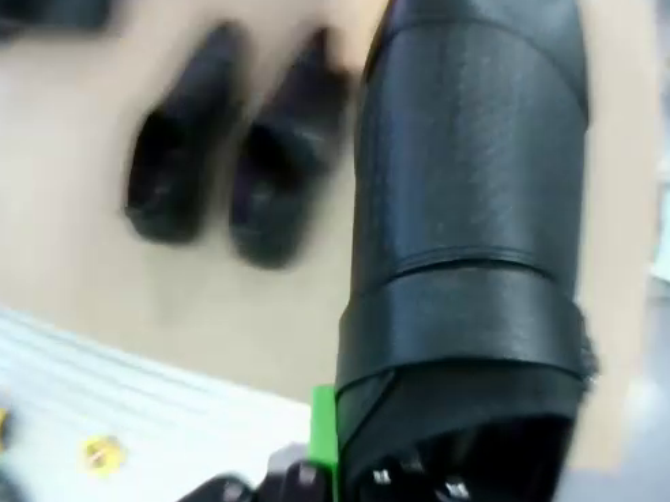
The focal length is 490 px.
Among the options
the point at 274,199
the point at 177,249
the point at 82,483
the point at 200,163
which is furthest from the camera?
the point at 82,483

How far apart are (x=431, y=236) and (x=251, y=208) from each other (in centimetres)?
33.3

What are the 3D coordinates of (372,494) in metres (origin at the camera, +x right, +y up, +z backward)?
(0.008, -0.053, -0.098)

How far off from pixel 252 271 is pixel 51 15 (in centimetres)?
44.0

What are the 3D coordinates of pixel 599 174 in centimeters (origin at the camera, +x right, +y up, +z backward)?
(27.7, 8.3, -46.5)

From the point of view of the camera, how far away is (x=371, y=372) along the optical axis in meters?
0.11

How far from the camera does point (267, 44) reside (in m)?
0.54

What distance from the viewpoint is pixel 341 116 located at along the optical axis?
48.3 centimetres

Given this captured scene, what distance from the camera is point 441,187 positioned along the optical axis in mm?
112

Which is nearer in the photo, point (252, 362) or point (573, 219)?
point (573, 219)

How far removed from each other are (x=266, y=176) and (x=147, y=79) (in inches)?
9.97

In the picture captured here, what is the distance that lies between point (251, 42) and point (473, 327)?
53.1 centimetres

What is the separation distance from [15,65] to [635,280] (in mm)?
863

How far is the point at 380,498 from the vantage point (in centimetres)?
9.7

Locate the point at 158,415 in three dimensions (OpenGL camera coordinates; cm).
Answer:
(-24.5, -22.6, -62.9)

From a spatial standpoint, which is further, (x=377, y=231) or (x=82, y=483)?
(x=82, y=483)

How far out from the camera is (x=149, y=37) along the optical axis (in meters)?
0.57

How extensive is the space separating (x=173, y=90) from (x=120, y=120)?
0.434 feet

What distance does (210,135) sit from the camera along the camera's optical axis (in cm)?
49.0

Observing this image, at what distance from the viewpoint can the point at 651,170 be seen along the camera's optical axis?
0.46m

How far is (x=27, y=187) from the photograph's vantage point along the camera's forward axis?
0.56m

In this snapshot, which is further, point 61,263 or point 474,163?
point 61,263

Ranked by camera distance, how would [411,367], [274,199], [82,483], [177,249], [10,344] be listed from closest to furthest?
1. [411,367]
2. [274,199]
3. [177,249]
4. [82,483]
5. [10,344]
